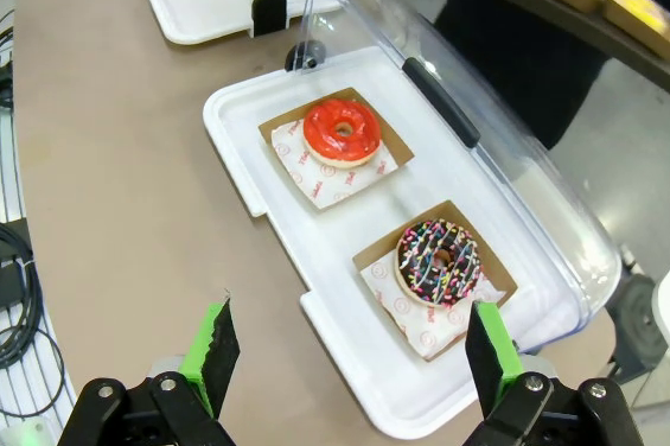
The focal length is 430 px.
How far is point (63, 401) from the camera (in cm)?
43.8
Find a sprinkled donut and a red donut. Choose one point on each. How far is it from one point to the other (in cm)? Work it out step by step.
Sprinkled donut: at (438, 269), depth: about 42.7 cm
Red donut: at (343, 131), depth: about 50.6 cm
Gap across the image: about 18.0 cm
Depth gap = 50.6 - 42.7 = 7.9 cm
Straight-line distance = sqrt(gap across the image^2 + depth gap^2) = sqrt(18.0^2 + 7.9^2) = 19.7 cm
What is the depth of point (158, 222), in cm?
44.5
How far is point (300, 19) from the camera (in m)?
0.650
